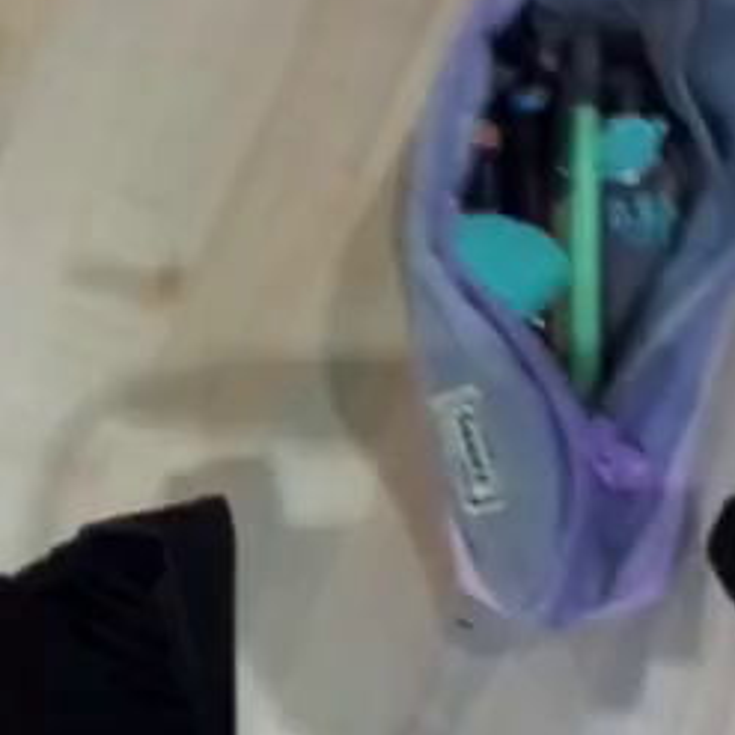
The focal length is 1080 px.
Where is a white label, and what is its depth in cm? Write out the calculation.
Position in the image: (456, 406)
Edges: (452, 390), (488, 513)
Span in the image = √((488 − 452)² + (513 − 390)²) = 128 px
Actual span ≈ 4.1 cm
Depth = focal length × actual span / span in the image = 1080 × 4.1 / 128 = 34.6 cm
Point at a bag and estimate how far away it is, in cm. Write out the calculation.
Position in the image: (569, 468)
Edges: (404, 205), (730, 309)
Span in the image = √((730 − 404)² + (309 − 205)²) = 342 px
Actual span ≈ 9.6 cm
Depth = focal length × actual span / span in the image = 1080 × 9.6 / 342 = 30.3 cm
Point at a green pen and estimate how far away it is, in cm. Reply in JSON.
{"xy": [581, 162], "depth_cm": 35.5}
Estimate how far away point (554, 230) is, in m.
0.362
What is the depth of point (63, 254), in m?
0.413
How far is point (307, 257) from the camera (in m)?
0.405
